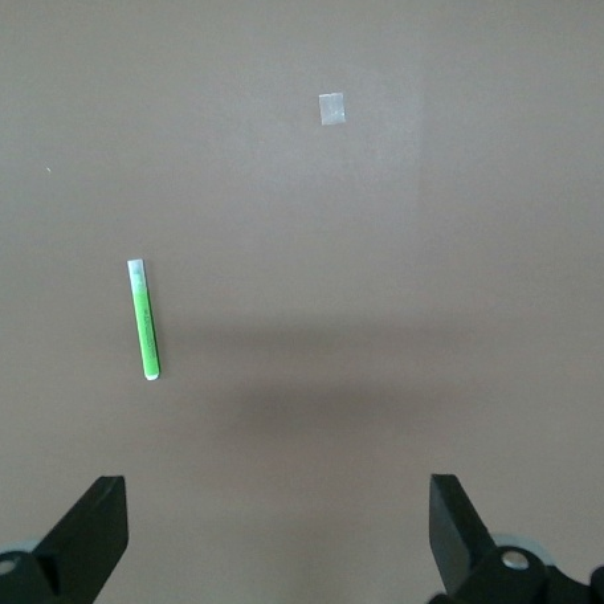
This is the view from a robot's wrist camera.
**Left or right of the claw is the green pen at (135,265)?**
Left.

**Work out whether, in its camera frame, the gripper shifts up or down to point straight at the green pen.**
Up.

**I want to know how far the green pen is from the camera.**
Approximately 544 mm.

